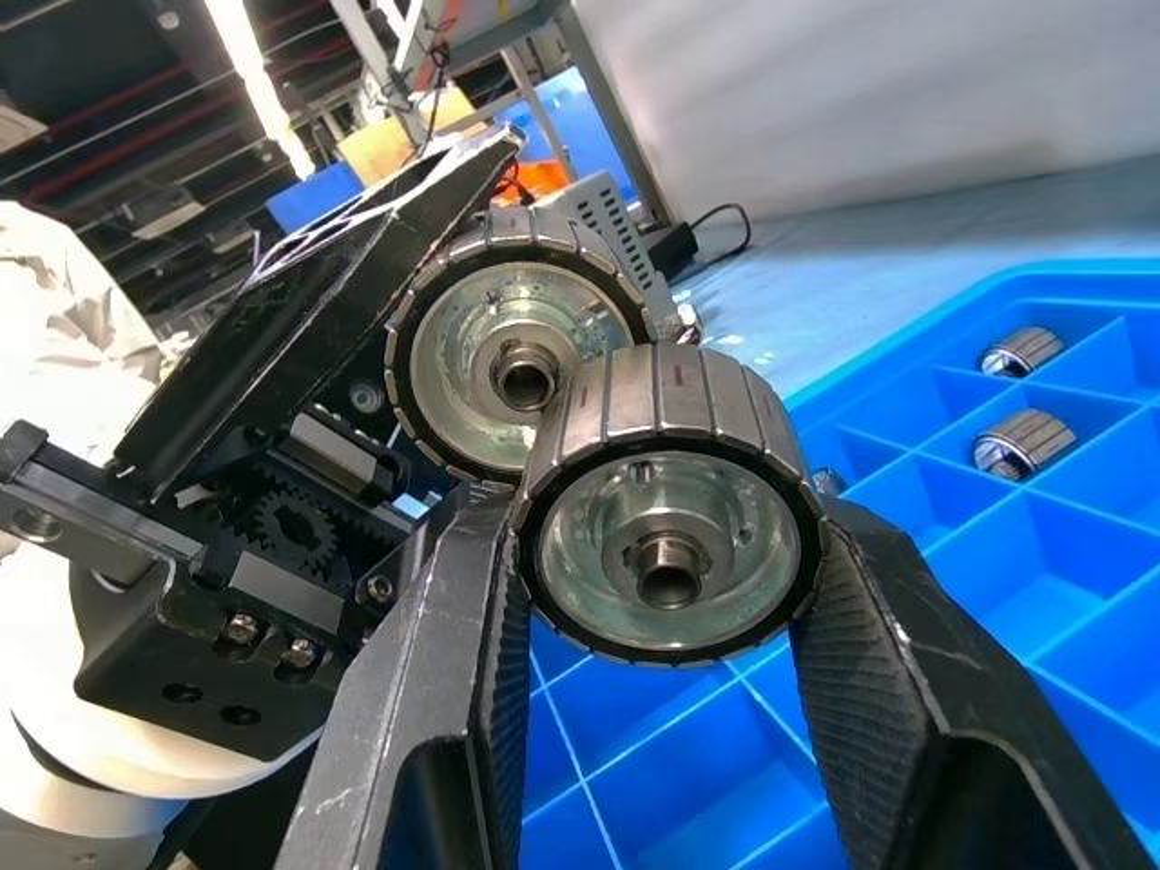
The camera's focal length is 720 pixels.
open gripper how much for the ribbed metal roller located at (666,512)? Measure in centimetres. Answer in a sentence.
The width of the ribbed metal roller located at (666,512) is 3.2 centimetres.
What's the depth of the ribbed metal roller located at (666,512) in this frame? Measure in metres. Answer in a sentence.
From where the picture was taken, the ribbed metal roller located at (666,512) is about 0.078 metres away.
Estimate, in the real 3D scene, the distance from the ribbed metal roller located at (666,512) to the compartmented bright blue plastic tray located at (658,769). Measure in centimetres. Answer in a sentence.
In the real scene, the ribbed metal roller located at (666,512) and the compartmented bright blue plastic tray located at (658,769) are separated by 16.0 centimetres, point to point.
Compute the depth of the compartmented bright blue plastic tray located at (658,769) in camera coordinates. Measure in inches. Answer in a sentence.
Along the camera's viewing axis, the compartmented bright blue plastic tray located at (658,769) is 8.3 inches out.
